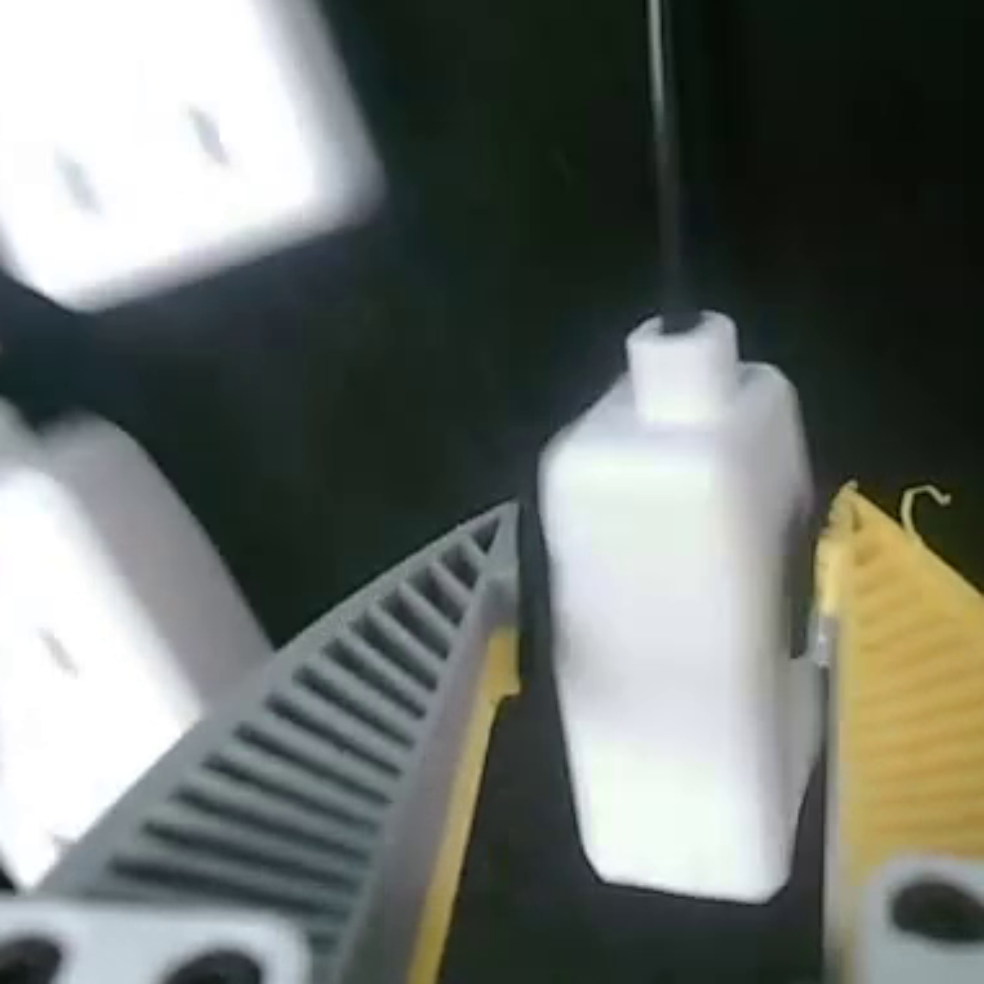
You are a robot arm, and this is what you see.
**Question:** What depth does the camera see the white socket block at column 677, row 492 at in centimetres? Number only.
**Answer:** 11.6

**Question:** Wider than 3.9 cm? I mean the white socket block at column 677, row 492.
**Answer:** No

